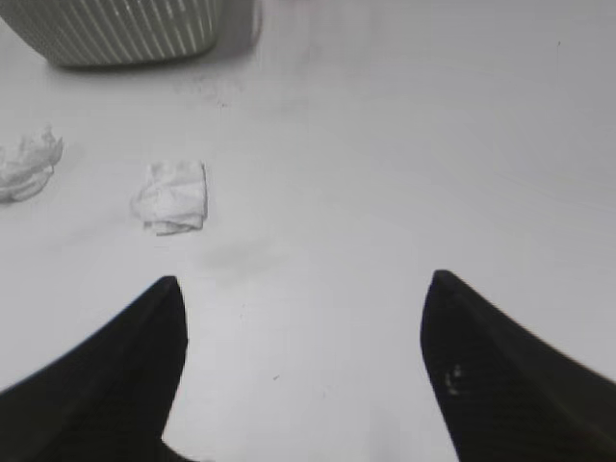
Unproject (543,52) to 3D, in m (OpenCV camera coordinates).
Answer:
(0.213, -0.147, 0.436)

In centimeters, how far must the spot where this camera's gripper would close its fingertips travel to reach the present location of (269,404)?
19.3

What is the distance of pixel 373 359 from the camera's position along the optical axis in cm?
30.0

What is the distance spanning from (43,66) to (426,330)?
1.627ft

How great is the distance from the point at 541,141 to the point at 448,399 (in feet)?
1.088

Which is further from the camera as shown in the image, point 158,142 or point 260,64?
point 260,64

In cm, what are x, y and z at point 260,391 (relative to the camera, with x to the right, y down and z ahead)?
(-3.1, 11.0, 29.4)

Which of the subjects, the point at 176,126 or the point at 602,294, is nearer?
the point at 602,294

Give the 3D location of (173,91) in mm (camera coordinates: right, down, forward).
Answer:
(-127, -114, 443)

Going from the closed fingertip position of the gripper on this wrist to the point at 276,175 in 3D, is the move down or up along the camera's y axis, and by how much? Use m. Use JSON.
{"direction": "up", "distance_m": 0.056}

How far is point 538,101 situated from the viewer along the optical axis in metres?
0.404

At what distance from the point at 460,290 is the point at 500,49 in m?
0.401

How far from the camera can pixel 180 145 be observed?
1.335 feet

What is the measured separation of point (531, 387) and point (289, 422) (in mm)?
238

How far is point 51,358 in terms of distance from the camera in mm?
314

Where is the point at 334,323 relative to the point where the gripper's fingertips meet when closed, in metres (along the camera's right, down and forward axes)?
(0.017, 0.048, 0.192)

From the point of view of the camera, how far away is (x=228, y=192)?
1.236 ft

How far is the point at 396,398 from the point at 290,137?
22.3 cm

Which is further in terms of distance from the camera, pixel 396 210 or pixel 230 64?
pixel 230 64

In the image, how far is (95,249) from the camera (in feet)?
1.170

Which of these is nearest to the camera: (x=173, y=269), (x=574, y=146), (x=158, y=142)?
(x=173, y=269)

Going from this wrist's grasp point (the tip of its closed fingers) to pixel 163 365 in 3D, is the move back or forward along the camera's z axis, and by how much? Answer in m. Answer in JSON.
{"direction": "back", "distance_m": 0.019}

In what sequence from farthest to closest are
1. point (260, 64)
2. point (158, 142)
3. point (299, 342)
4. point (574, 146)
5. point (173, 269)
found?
point (260, 64) > point (158, 142) > point (574, 146) > point (173, 269) > point (299, 342)

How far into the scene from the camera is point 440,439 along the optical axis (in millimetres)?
273

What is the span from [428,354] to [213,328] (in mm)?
226

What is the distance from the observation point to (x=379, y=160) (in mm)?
383

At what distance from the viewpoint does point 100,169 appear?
1.308 ft
